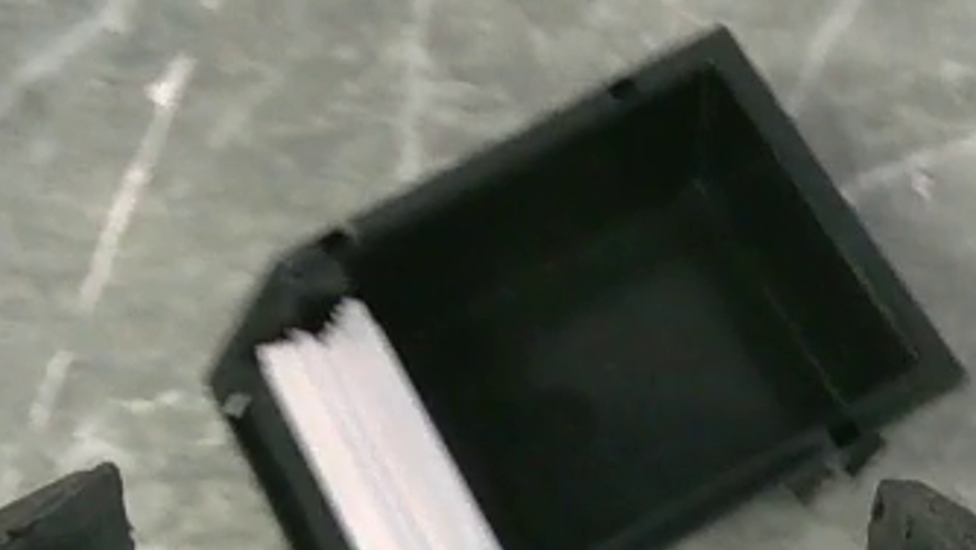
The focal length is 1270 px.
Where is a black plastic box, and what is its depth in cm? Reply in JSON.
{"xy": [632, 294], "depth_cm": 40.8}
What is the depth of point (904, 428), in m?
0.394
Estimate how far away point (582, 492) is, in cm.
39.0
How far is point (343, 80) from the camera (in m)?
0.446
